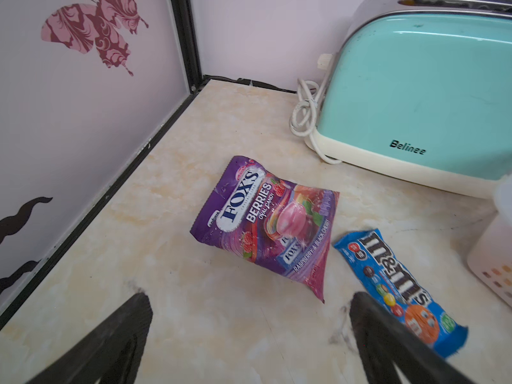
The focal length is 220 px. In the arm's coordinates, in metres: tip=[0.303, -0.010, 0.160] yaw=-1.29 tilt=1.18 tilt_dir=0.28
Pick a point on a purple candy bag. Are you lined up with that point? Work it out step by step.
Purple candy bag: at (263, 226)
Going straight down, the gripper lands at: (247, 346)
Gap right in the image ≈ 0.019 m
Gap up in the image ≈ 0.105 m
Image right, in the arm's axes = (cos(yaw), sin(yaw)) = (cos(-1.29), sin(-1.29)) = (0.277, -0.961)
Image up, in the arm's axes = (-sin(yaw), cos(yaw)) = (0.961, 0.277)
Move = gap right × image right + gap up × image up = 0.019 × (0.277, -0.961) + 0.105 × (0.961, 0.277) = (0.106, 0.011) m
Target = tip + move = (0.303, -0.010) + (0.106, 0.011) = (0.409, 0.001) m
Length of the move = √(0.106² + 0.011²) = 0.107 m
Lined up (within 0.02 m)? 0.107 ≥ 0.02, so no
